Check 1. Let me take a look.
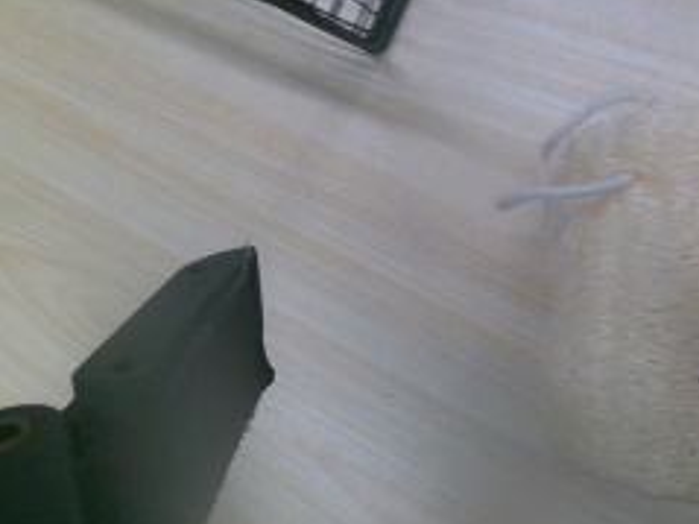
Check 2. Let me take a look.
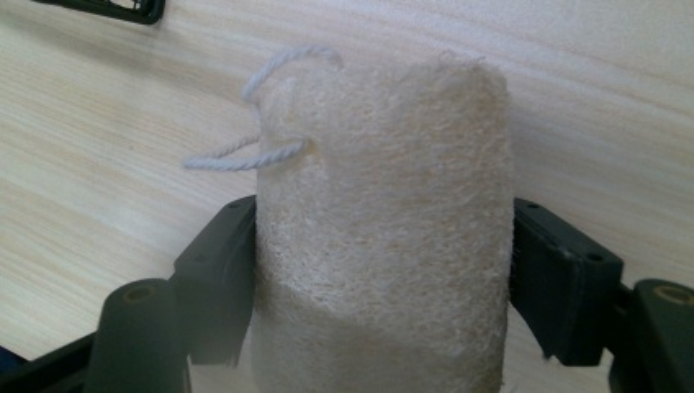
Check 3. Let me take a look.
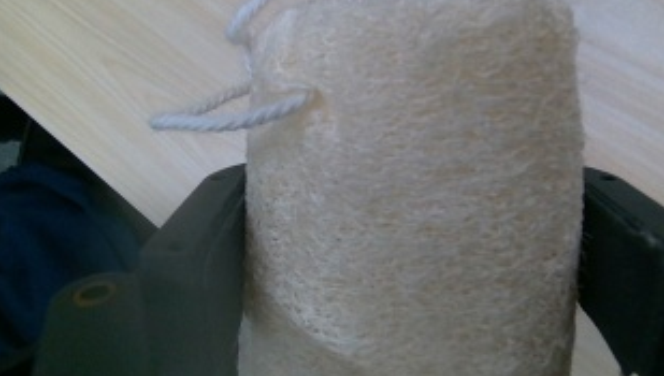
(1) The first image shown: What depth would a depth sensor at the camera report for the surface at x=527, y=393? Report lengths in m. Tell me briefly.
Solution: That's 0.190 m.
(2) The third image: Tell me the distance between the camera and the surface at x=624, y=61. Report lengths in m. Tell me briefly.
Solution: It's about 0.190 m away.
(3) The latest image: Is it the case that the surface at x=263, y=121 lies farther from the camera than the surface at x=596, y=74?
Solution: No.
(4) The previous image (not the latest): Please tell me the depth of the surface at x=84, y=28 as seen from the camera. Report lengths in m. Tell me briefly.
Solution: Estimated at 0.137 m.
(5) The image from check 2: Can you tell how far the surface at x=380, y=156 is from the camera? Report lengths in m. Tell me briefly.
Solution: About 0.066 m.
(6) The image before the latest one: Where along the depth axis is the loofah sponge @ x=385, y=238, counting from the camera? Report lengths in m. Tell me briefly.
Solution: The loofah sponge @ x=385, y=238 sits about 0.068 m away.
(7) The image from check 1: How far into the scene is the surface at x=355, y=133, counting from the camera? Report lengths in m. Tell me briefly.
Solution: It's about 0.207 m away.
